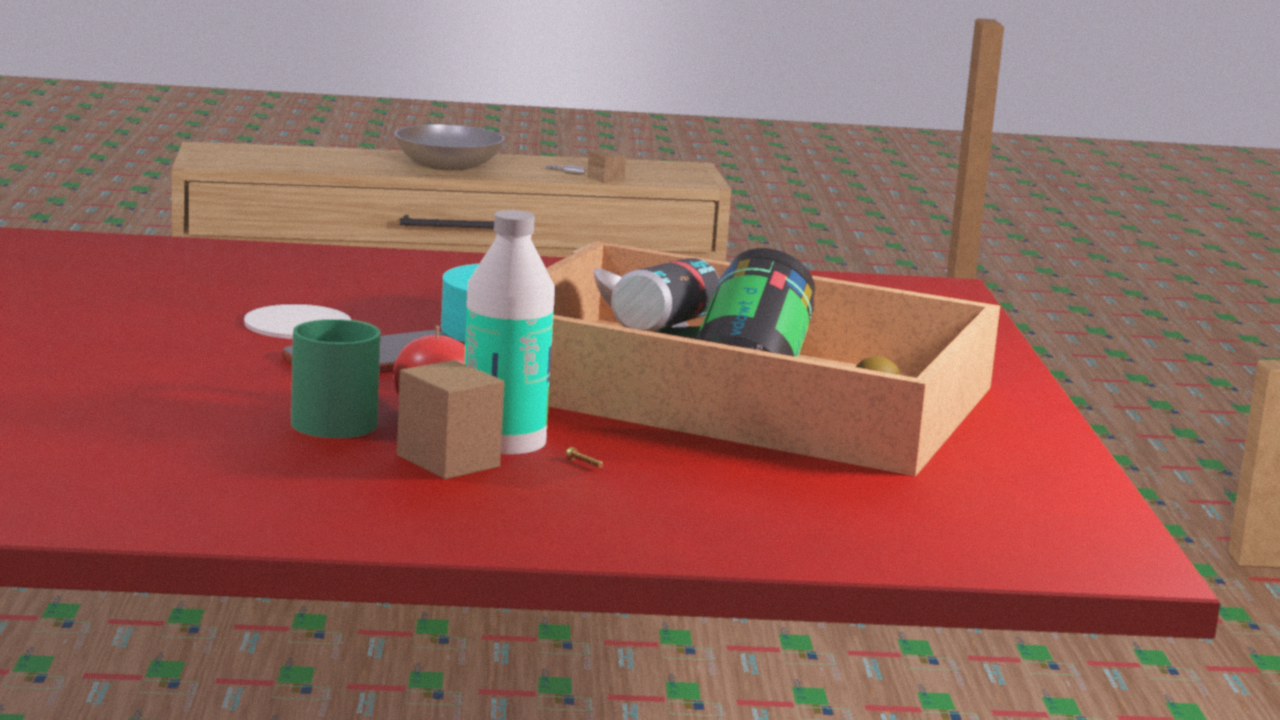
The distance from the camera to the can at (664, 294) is 5.8 ft.
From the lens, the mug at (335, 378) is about 5.4 ft away.
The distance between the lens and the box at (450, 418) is 5.2 ft.
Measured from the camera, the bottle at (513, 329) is 5.4 ft away.
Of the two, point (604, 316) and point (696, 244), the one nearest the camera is point (604, 316).
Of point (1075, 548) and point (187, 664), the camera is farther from point (187, 664).
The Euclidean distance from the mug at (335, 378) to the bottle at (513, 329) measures 0.5 ft.
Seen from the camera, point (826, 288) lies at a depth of 6.3 ft.
